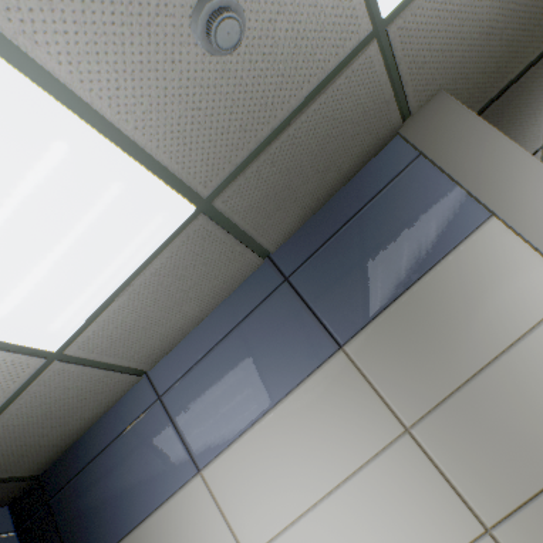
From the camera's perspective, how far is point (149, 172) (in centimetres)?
182

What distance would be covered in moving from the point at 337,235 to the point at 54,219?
131 centimetres

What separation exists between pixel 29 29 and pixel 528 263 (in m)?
1.93

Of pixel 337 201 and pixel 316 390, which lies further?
pixel 337 201

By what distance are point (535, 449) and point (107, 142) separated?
1.95 m

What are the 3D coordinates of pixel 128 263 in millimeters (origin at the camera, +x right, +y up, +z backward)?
(-610, 17, -2048)

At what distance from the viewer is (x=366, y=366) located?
2.09m

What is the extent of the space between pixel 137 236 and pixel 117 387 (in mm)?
1080

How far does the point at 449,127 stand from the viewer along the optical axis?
230cm

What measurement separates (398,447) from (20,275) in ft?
5.52

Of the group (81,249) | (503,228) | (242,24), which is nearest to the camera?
(242,24)

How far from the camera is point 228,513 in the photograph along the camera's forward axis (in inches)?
84.7

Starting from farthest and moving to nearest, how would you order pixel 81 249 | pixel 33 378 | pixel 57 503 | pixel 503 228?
1. pixel 57 503
2. pixel 33 378
3. pixel 503 228
4. pixel 81 249

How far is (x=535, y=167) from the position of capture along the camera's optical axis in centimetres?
203

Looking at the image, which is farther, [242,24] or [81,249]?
[81,249]

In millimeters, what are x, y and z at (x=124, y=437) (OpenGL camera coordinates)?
(-850, -974, -2604)

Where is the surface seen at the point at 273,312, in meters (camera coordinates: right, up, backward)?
(0.02, -0.23, -2.43)

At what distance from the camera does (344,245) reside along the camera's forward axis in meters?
2.37

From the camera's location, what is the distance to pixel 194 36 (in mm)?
1571

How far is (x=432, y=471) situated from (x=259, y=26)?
1.81 meters

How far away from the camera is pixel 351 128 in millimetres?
2232

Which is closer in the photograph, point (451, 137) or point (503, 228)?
point (503, 228)

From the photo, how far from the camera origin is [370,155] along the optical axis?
244 cm
